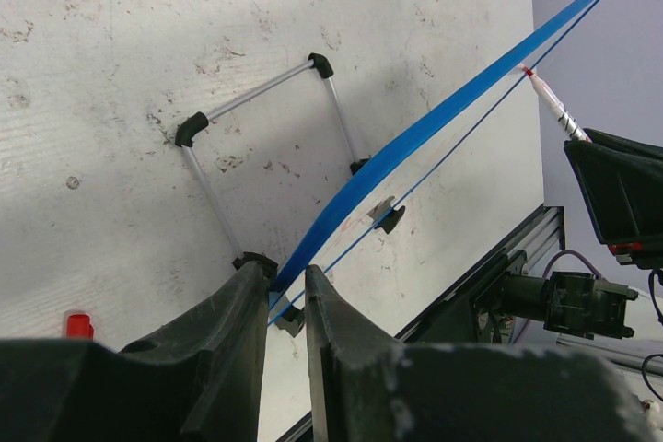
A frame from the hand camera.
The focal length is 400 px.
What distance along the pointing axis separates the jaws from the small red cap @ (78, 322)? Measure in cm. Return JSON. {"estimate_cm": 1.3}
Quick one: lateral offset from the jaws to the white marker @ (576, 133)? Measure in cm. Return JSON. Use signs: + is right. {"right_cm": 21.1}
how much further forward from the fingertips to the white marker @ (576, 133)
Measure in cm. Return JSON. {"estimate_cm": 15.8}
